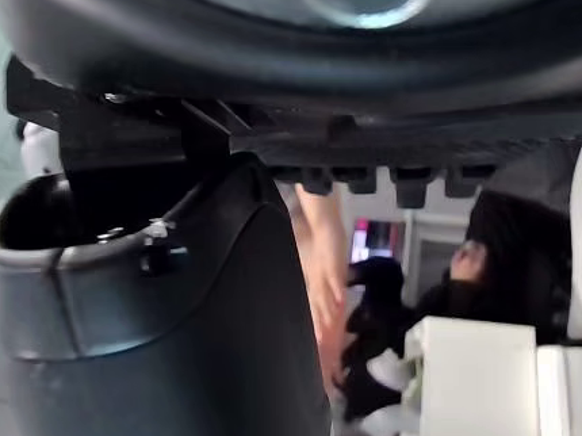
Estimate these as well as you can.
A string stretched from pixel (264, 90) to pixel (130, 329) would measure 4 centimeters.
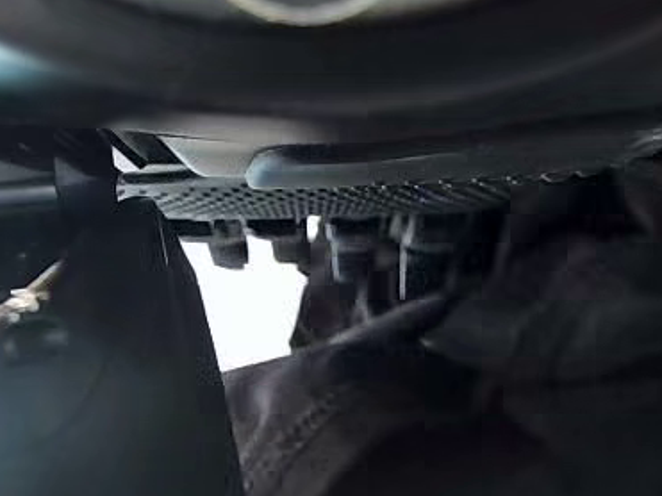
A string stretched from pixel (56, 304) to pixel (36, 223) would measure 1 centimeter.
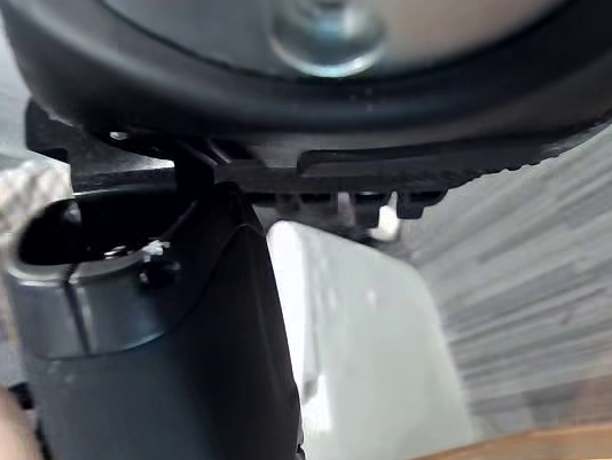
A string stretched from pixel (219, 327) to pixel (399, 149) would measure 5 centimeters.
